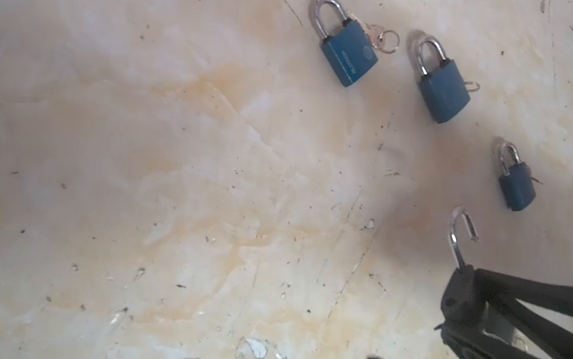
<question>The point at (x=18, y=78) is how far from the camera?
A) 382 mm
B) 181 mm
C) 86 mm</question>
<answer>B)</answer>
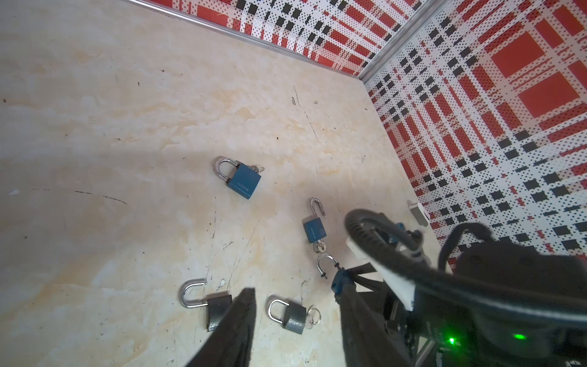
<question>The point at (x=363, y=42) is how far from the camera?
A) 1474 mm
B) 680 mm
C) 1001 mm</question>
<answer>B)</answer>
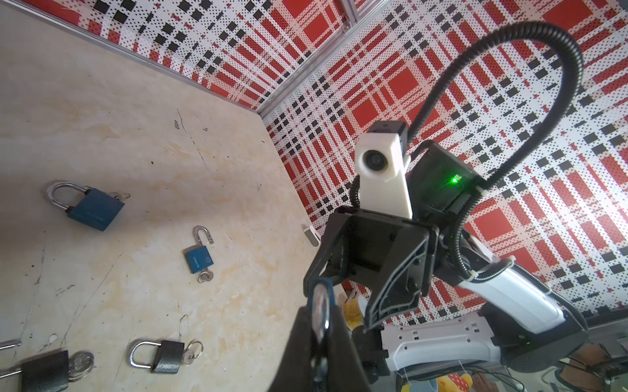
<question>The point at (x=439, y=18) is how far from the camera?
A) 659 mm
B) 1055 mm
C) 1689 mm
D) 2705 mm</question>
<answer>A)</answer>
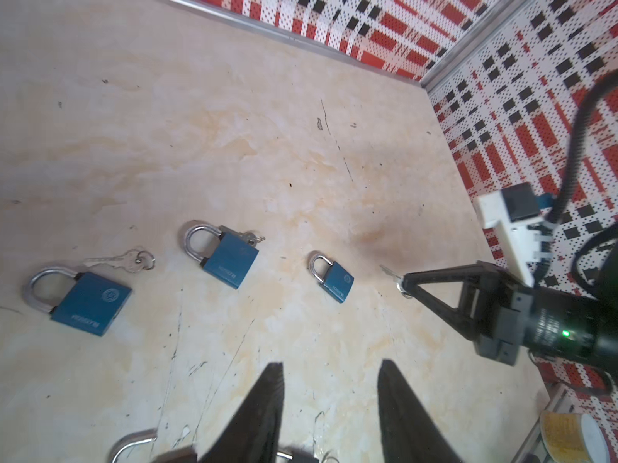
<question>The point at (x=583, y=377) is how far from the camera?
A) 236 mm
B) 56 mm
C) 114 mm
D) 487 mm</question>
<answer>D)</answer>
